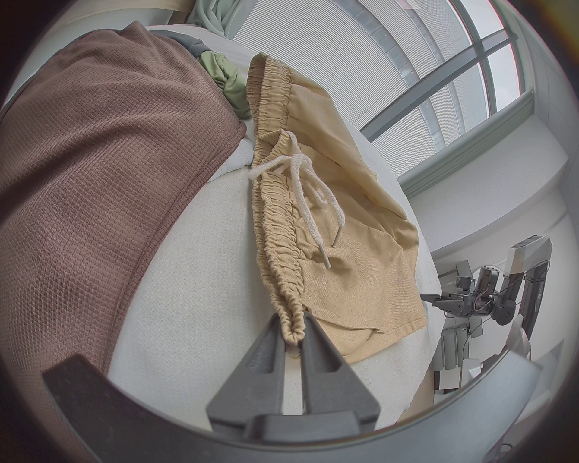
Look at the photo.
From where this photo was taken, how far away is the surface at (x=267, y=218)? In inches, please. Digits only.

4.3

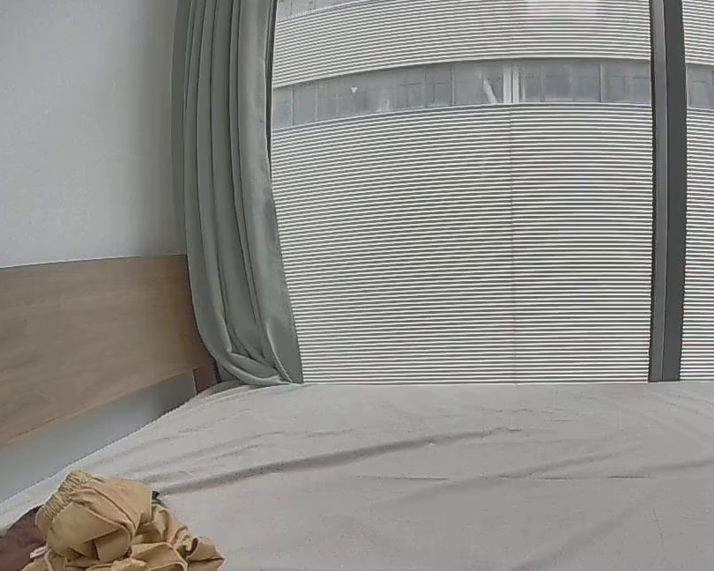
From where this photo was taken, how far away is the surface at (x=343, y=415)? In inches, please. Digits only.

48.7

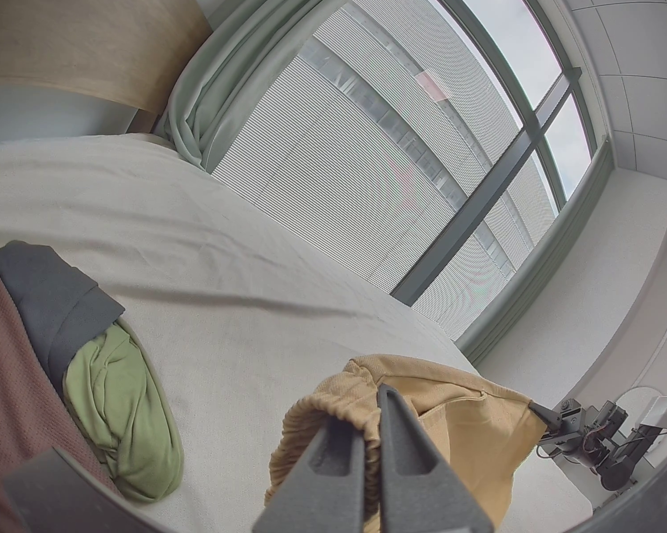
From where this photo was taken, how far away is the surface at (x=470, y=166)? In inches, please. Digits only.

48.2

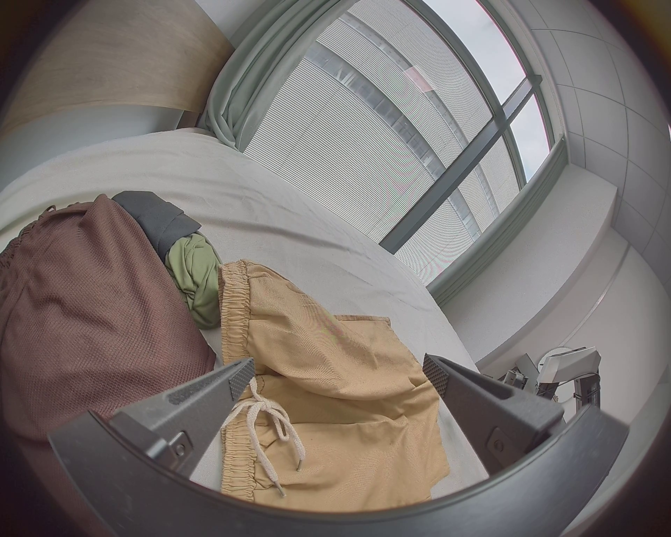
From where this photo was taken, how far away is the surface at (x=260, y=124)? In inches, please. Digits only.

32.6

